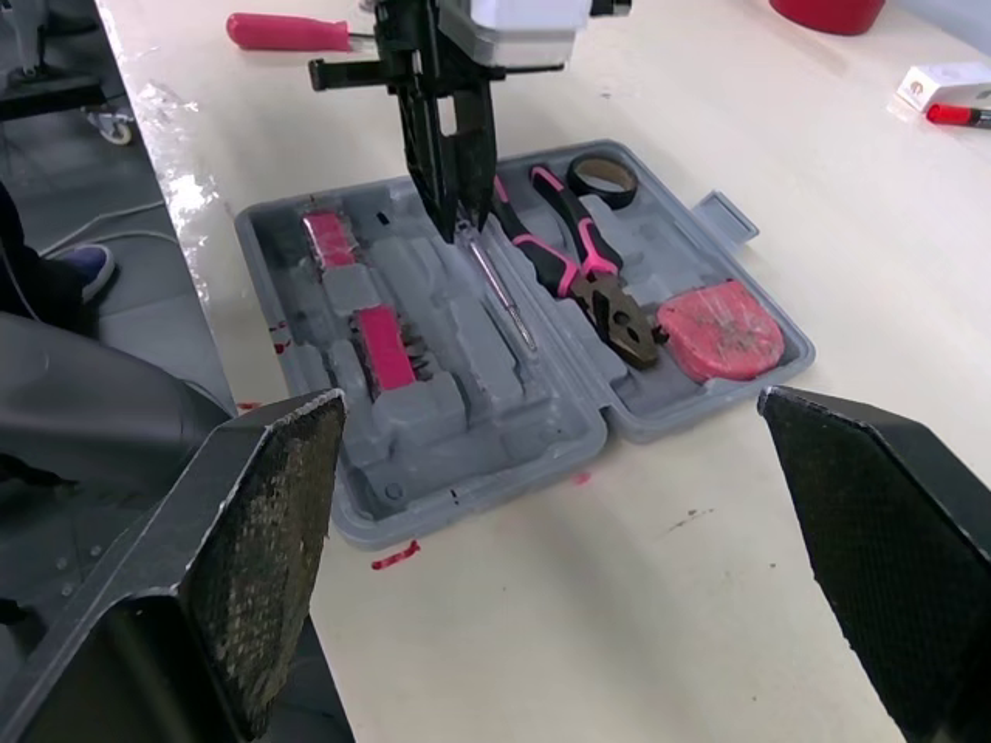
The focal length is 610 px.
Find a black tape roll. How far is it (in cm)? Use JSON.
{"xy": [593, 169], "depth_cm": 37.1}
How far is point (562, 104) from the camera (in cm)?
44.4
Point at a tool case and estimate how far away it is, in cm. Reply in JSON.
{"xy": [504, 418], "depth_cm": 27.1}
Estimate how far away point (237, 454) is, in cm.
6.8
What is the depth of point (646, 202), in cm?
36.7
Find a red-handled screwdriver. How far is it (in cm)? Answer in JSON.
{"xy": [250, 30], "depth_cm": 44.2}
